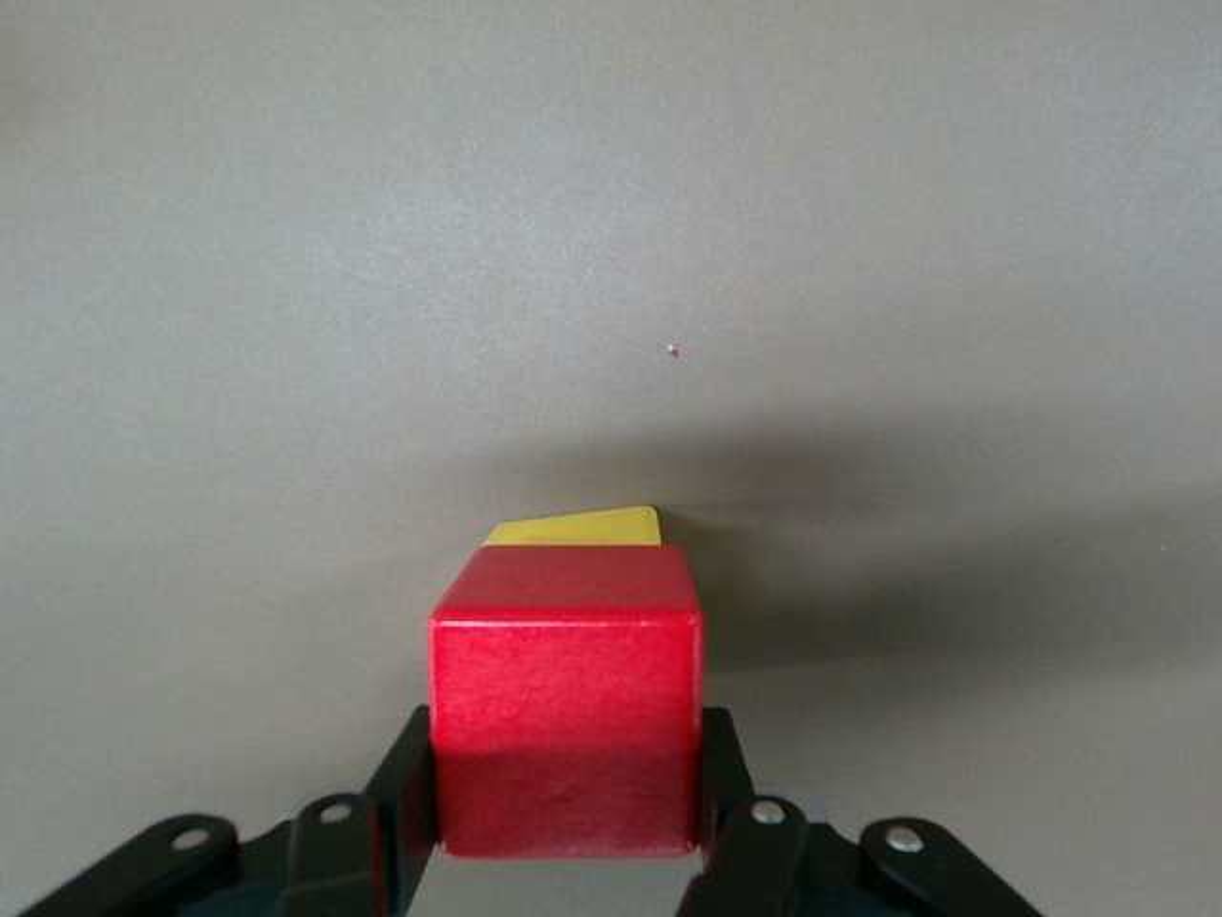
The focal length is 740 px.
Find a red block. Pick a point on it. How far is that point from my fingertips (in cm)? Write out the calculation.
Where the fingertips would meet: at (570, 746), depth ≈ 16.4 cm
Red block: at (566, 650), depth ≈ 13.7 cm
Forward = object depth − fingertip depth = 13.7 − 16.4 = -2.7 cm
Right of the fingertips ≈ 0.1 cm
Down from the fingertips ≈ -2.8 cm
Straight-line distance = √(forward² + right² + down²) = √((-2.7)² + 0.1² + (-2.8)²) = 3.9 cm
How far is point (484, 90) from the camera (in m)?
0.21
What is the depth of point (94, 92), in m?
0.21
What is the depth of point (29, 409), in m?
0.22
